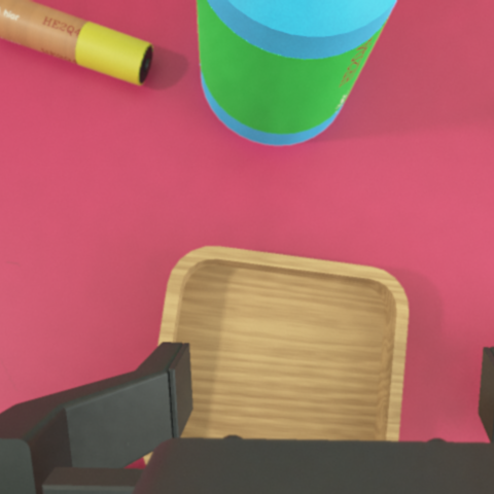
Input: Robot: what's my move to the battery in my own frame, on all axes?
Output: The battery is 110 mm to the left, 91 mm up and 116 mm forward.
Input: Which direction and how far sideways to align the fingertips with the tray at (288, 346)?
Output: Estimate: 20 mm to the left.
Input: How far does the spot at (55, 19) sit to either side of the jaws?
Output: It comes to 115 mm to the left.
